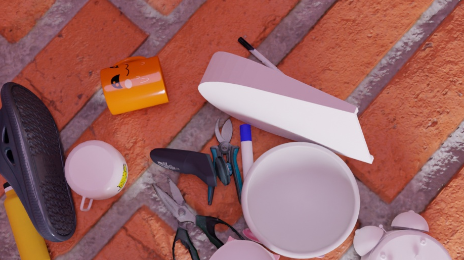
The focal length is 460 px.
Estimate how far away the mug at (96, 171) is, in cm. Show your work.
Edges: (83, 142), (110, 198)
Physical size ≈ 10.1 cm
Apparent size = √((110 - 83)² + (198 - 142)²) = 62 px
Distance = focal length · physical size / apparent size = 460 · 10.1 / 62 = 74.9 cm
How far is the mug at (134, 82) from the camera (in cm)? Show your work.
Edges: (102, 90), (162, 76)
Physical size ≈ 10.4 cm
Apparent size = √((162 - 102)² + (90 - 76)²) = 62 px
Distance = focal length · physical size / apparent size = 460 · 10.4 / 62 = 77.2 cm
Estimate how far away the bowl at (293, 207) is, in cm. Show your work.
Edges: (241, 200), (359, 200)
Physical size ≈ 18.5 cm
Apparent size = 359 - 241 = 118 px
Distance = focal length · physical size / apparent size = 460 · 18.5 / 118 = 72.1 cm
